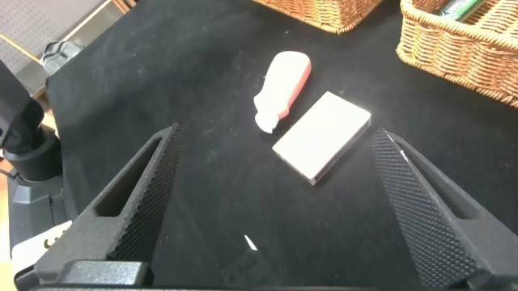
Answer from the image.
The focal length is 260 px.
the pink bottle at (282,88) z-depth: 32.8cm
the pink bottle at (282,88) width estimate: 4.8cm
